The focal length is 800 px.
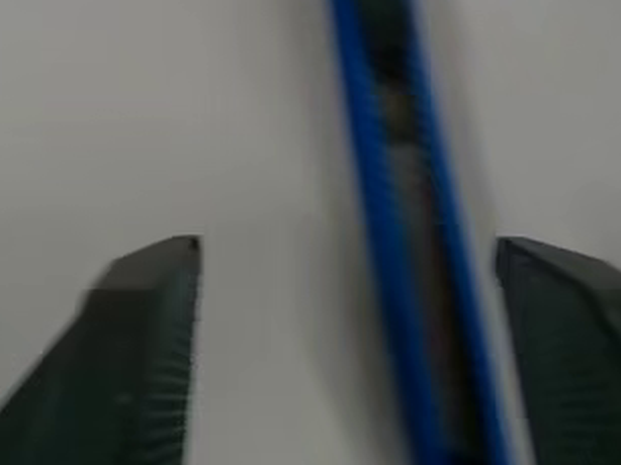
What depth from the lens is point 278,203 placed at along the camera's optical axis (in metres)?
0.13

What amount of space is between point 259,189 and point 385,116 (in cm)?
2.4

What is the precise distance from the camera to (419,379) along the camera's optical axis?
4.59 inches

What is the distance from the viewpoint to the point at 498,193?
0.418 feet

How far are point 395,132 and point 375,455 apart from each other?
0.05m

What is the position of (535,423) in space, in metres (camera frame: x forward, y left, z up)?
(0.096, -0.027, -0.023)

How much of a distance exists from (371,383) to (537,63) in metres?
0.06

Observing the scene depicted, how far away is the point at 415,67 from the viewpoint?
13.2 centimetres

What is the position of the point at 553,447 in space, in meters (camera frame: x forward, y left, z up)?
(0.088, -0.026, -0.023)

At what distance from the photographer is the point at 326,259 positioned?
12.3cm

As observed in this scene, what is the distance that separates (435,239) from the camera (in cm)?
12.4

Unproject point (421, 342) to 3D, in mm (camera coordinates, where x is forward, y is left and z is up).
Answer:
(118, -16, -16)

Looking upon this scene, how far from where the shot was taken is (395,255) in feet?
0.40

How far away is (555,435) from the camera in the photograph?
8.8cm

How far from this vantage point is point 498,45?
13.5cm

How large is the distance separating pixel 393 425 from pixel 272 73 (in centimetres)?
6.0

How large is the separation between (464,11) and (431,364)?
0.203ft
